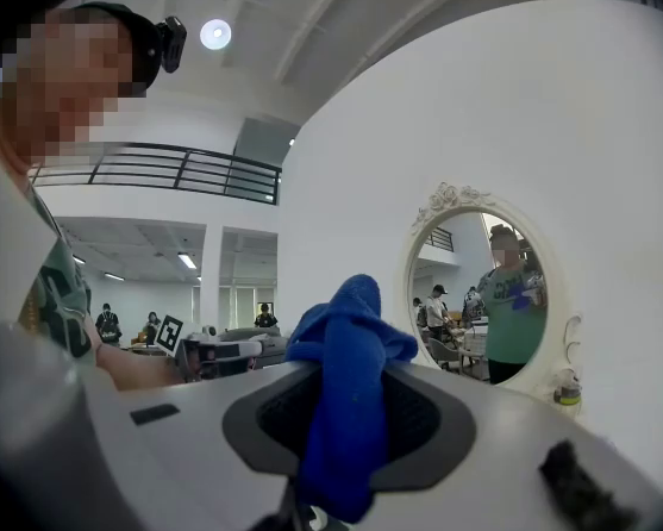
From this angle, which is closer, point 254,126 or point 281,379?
point 281,379

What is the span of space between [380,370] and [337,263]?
0.997m

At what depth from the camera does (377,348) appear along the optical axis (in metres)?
0.088

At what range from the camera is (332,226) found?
1169 mm

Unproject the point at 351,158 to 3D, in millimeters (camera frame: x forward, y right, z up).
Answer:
(1056, 118, 685)

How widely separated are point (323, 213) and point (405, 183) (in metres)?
0.727

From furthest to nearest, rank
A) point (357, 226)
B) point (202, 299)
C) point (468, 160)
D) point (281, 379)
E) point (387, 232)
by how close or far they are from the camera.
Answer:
point (202, 299)
point (357, 226)
point (387, 232)
point (468, 160)
point (281, 379)

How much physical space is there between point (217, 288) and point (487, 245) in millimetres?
2462

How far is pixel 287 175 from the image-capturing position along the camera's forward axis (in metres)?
2.465

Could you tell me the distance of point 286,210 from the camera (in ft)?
7.365

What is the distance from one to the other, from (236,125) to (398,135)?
14.439 feet

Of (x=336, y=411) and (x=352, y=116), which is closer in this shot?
(x=336, y=411)

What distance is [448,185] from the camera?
48.4 cm

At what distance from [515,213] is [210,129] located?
4.920 metres

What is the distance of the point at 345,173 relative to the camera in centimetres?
109.7

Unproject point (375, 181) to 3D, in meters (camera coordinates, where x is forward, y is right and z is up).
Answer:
(0.844, 0.216, 0.426)

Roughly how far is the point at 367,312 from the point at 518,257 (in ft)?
1.783

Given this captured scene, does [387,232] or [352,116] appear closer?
[387,232]

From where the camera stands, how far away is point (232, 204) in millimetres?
2370

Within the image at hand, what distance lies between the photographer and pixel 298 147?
2214mm

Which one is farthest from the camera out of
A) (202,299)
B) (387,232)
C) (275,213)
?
(275,213)

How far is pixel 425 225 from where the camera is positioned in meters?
0.568

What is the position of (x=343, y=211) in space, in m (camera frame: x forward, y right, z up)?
(1.075, 0.070, 0.332)
